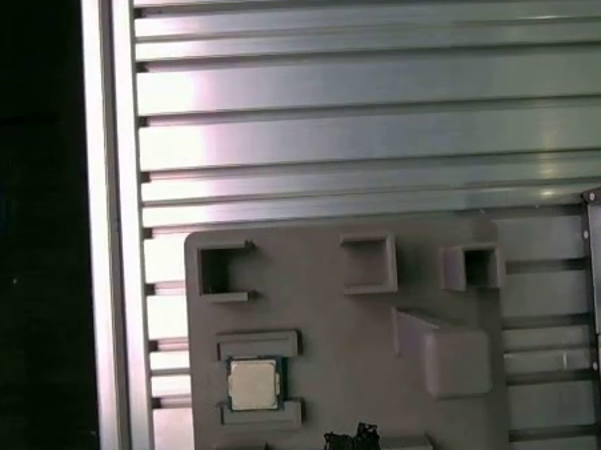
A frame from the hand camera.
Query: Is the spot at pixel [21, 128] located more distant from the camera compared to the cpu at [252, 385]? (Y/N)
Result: Y.
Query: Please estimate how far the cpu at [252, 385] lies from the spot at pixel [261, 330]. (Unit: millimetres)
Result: roughly 38 mm
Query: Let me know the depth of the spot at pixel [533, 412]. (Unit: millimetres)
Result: That's 363 mm.
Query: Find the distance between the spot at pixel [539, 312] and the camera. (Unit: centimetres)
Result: 36.9 cm or so.
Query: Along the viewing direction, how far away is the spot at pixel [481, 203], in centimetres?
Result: About 37.7 cm from the camera.
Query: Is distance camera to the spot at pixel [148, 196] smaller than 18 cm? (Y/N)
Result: N.
